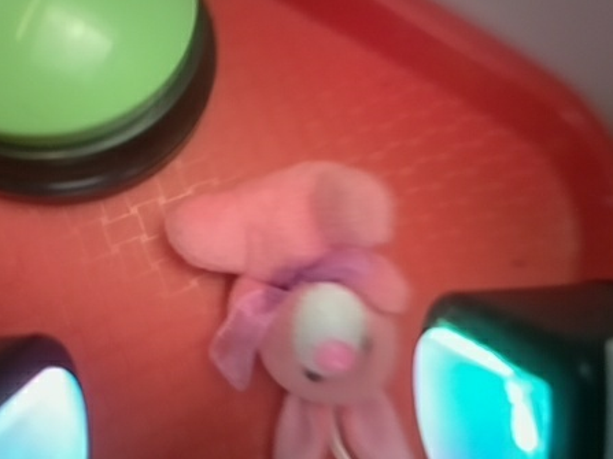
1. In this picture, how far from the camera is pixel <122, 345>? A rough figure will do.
115 mm
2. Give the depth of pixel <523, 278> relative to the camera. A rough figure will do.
166 mm
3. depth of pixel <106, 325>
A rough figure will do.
114 mm
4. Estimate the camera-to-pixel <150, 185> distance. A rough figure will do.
123 mm
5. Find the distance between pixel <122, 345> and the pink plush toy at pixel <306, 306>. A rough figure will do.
51 mm
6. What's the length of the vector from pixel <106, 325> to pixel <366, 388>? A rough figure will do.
68 mm
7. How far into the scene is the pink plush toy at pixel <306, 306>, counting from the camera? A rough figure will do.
104 mm
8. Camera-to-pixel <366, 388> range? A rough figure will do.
112 mm
